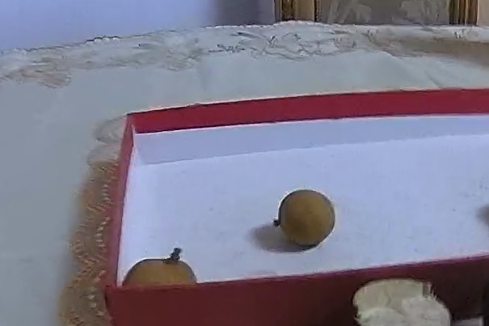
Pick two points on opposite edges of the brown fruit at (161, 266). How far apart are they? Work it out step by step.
Physical span ≈ 2.3 cm
Opposite edges: (130, 268), (189, 266)
Span in the image = √((189 - 130)² + (268 - 266)²) = 59 px
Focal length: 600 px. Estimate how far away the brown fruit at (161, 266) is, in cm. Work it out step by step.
Depth = focal length · physical span / span in the image = 600 · 2.3 / 59 = 23.4 cm
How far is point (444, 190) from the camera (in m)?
0.335
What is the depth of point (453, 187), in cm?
33.7
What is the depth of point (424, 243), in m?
0.289
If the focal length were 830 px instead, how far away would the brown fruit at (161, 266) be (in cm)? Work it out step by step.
Depth = focal length · physical span / span in the image = 830 · 2.3 / 59 = 32.4 cm
